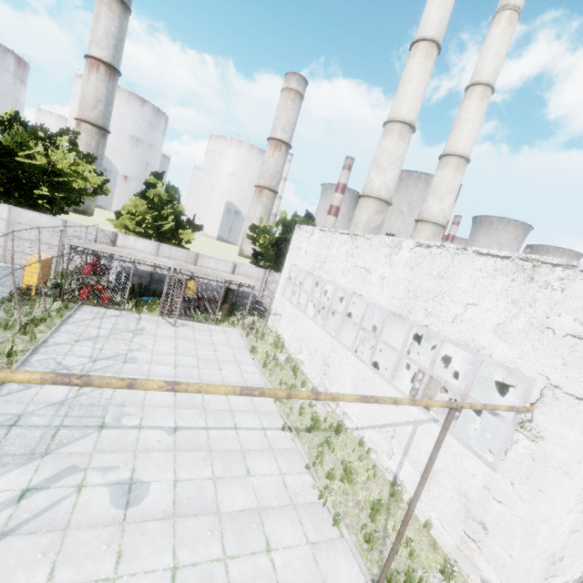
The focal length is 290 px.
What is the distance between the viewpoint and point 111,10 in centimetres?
5125

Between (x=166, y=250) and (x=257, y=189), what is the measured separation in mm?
50483

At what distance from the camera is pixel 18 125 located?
20266 millimetres

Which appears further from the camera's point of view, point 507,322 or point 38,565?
point 507,322

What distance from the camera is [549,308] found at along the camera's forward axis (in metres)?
6.75

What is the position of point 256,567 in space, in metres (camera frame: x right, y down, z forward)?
(-0.73, 5.72, 6.03)

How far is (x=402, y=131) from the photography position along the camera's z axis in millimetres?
23562

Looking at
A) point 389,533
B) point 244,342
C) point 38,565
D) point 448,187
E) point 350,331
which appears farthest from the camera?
point 448,187

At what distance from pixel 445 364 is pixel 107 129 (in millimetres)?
69376

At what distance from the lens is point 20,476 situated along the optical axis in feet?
21.0

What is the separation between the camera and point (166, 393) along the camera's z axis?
35.4ft

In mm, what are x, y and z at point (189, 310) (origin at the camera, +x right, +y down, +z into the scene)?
(-7230, 1329, 20750)

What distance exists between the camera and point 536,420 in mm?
6543

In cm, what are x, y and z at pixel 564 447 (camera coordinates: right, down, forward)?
(566, 324, 605)

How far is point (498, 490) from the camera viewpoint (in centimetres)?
692

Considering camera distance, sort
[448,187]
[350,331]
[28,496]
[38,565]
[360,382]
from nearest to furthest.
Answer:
[38,565] → [28,496] → [360,382] → [350,331] → [448,187]

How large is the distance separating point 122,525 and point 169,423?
3340 millimetres

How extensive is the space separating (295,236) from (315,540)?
17.5 meters

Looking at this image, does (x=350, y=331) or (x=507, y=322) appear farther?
(x=350, y=331)

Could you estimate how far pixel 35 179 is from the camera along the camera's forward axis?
20.9 meters

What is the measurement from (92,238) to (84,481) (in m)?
17.4

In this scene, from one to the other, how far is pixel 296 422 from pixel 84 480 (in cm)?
687

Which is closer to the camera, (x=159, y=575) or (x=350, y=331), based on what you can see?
(x=159, y=575)
